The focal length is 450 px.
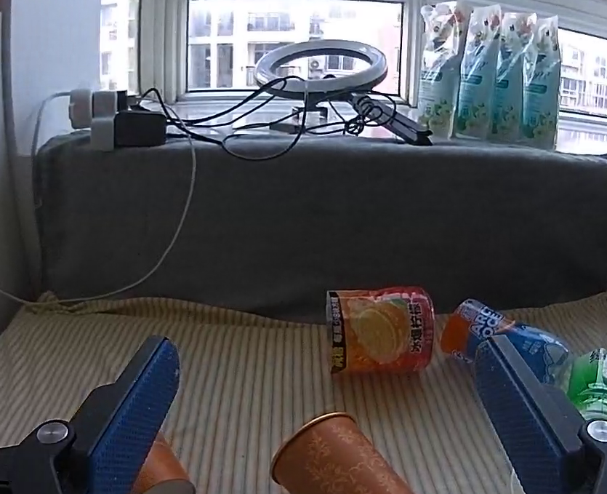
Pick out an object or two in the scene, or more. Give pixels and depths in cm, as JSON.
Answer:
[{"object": "orange paper cup", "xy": [347, 479], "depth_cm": 23.9}, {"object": "striped cloth", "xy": [233, 377], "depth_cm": 41.4}]

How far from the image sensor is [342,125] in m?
0.584

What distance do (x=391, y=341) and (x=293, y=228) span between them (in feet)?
0.629

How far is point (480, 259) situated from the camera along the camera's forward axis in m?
0.538

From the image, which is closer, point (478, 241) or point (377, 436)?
point (377, 436)

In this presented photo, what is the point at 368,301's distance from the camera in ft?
1.304

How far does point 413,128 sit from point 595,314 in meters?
0.336

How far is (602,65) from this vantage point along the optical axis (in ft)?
3.818

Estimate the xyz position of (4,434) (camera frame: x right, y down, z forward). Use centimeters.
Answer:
(-26.1, 16.6, 30.1)

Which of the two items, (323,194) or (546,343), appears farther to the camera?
(323,194)

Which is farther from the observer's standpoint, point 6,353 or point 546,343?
point 6,353

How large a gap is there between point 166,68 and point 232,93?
20.0 cm

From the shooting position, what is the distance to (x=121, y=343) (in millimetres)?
445

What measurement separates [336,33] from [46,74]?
2.817ft

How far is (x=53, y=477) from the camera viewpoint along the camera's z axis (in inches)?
2.43

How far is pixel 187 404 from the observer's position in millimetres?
374

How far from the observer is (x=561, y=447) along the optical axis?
66mm

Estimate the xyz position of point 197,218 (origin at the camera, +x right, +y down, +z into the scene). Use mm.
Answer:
(-123, -32, 508)
